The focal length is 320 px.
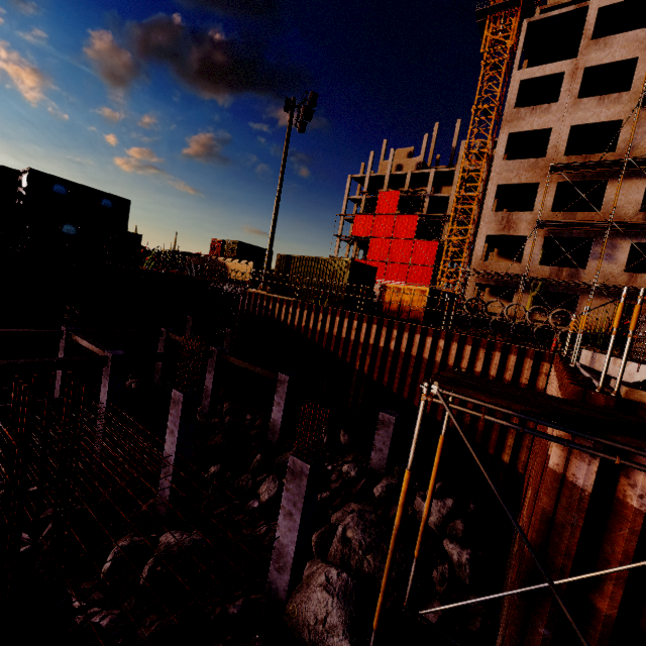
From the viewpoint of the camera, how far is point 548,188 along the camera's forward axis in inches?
949

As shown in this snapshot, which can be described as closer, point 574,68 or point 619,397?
point 619,397

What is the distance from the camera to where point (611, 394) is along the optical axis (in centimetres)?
426

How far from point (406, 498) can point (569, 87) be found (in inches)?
1277

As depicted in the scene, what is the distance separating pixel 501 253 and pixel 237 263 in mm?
28350

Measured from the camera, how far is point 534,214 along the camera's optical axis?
24578 millimetres

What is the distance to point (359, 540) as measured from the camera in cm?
855

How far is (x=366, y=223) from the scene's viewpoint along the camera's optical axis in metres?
57.3

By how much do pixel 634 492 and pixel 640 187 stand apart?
88.0ft

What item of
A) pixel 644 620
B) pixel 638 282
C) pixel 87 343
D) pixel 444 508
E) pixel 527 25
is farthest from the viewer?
pixel 527 25

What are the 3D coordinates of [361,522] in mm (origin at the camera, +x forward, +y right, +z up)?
(9055, 1089, -5588)

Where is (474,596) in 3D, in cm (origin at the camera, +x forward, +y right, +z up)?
(743, 349, -628)

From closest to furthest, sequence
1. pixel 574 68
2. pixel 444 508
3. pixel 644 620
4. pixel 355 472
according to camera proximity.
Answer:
pixel 644 620, pixel 444 508, pixel 355 472, pixel 574 68

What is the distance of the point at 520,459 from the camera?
1133 cm

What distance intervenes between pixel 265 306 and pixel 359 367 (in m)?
6.76

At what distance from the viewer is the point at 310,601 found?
23.8ft

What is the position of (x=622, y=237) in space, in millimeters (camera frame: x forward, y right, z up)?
(21734, 20138, 5739)

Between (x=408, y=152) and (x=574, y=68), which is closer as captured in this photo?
(x=574, y=68)

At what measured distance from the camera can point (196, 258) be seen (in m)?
41.9

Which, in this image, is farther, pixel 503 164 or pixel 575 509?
pixel 503 164

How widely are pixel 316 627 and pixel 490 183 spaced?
2997 cm

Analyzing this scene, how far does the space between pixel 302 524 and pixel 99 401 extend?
12077 millimetres

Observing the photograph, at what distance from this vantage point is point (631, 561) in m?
3.83
